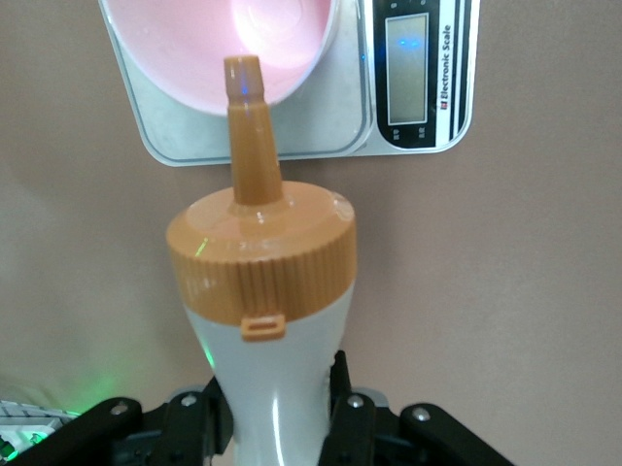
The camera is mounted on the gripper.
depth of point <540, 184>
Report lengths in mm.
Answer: 232 millimetres, roughly.
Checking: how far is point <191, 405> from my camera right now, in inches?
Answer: 4.5 inches.
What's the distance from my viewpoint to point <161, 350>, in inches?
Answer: That's 15.5 inches.
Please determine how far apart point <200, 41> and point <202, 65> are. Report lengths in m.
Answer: Looks like 0.016 metres.
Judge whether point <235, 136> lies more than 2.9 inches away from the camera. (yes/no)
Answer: yes
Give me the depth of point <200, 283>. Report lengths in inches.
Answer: It's roughly 3.6 inches from the lens.
